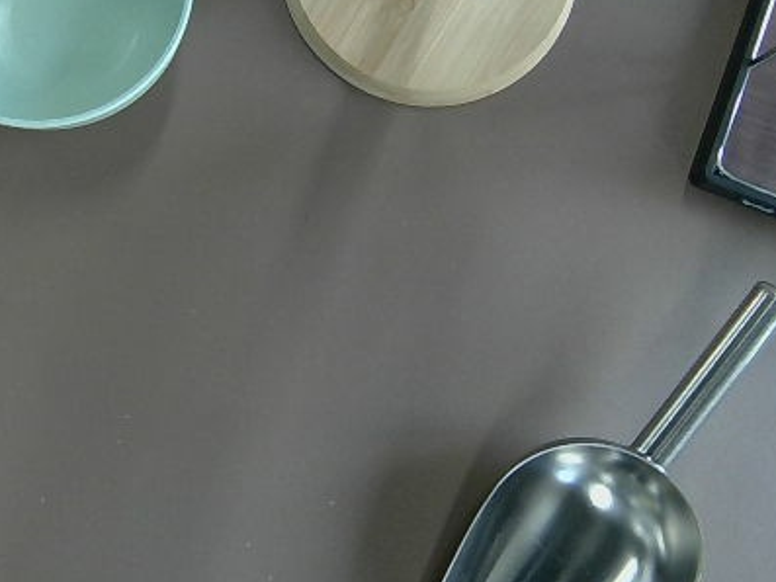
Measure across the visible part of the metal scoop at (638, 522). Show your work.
Actual size: about 8.4 cm
Edges: (553, 442), (697, 577)
Size in pixels = sqrt((697 - 553)^2 + (577 - 442)^2) = 197 px
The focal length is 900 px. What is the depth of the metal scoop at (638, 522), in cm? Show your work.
Depth = focal length * actual size / size in pixels = 900 * 8.4 / 197 = 38.4 cm
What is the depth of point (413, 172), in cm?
44.9
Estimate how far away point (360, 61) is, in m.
0.443
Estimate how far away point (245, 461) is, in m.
0.429
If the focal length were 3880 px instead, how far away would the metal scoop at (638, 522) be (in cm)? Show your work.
Depth = focal length * actual size / size in pixels = 3880 * 8.4 / 197 = 165.4 cm
